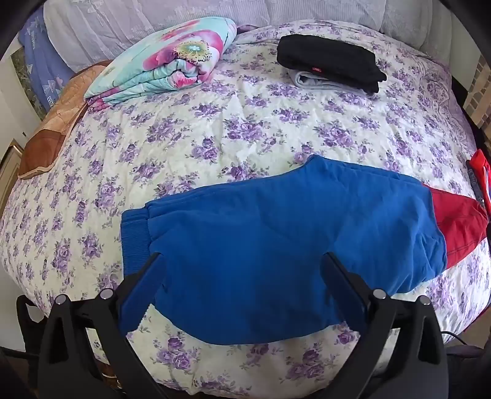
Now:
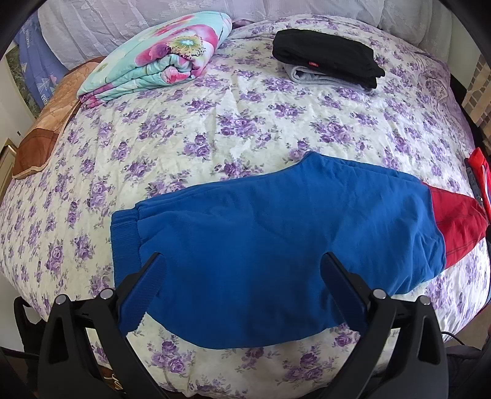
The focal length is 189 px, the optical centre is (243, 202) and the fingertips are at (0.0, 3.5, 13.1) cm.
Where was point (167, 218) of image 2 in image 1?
[176, 217]
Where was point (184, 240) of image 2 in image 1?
[194, 238]
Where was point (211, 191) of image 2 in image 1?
[219, 192]
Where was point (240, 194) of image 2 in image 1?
[247, 195]
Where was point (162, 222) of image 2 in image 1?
[172, 220]
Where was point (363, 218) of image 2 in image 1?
[365, 219]
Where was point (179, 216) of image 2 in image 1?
[188, 215]
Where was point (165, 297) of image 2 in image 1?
[173, 293]
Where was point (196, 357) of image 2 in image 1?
[202, 354]
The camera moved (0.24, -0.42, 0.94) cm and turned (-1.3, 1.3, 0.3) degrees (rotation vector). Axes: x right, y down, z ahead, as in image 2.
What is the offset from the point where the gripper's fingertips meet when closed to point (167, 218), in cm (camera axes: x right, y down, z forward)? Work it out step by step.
Match in image 1: (176, 217)
Lens distortion: small
With the camera's turn undone = (176, 217) rotated by (1.3, -1.3, -0.3) degrees = (171, 213)
Parallax in y = 213 - 218 = -5 px, too small to triangulate
Depth ≈ 17.1 cm
Right of the camera ≈ -7.3 cm
Down from the camera ≈ 1.5 cm
From the fingertips = (right, down, depth) - fingertips = (-7.3, 1.5, 17.1) - (0.0, 3.5, 13.1) = (-7.3, -2.0, 4.0) cm
Between the fingers? no
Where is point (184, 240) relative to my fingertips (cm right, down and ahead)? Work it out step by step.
Match in image 1: (194, 238)
Lens distortion: small
With the camera's turn undone = (194, 238) rotated by (1.3, -1.3, -0.3) degrees = (190, 234)
Parallax in x = 190 - 184 = 6 px, too small to triangulate
Depth ≈ 17.0 cm
Right of the camera ≈ -5.5 cm
Down from the camera ≈ 3.7 cm
From the fingertips = (right, down, depth) - fingertips = (-5.5, 3.7, 17.0) - (0.0, 3.5, 13.1) = (-5.5, 0.2, 3.9) cm
Between the fingers? no
